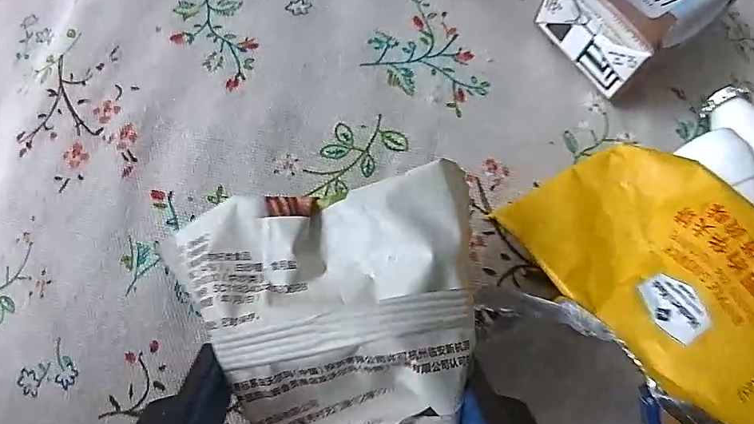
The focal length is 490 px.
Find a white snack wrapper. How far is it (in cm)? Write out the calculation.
Location: (339, 299)
Edge pixels: (204, 329), (474, 316)
Span in the image = √((474 − 204)² + (329 − 316)²) = 270 px
Physical span ≈ 6.2 cm
Distance from the camera = focal length × physical span ÷ span in the image = 490 × 6.2 ÷ 270 = 11.3 cm
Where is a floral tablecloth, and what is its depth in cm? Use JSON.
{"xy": [211, 139], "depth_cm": 16.7}
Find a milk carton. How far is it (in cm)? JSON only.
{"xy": [632, 11], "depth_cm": 14.9}
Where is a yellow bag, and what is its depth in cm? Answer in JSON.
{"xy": [704, 299], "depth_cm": 10.3}
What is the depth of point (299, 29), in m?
0.185
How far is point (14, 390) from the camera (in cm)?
13.3
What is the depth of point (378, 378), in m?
0.105
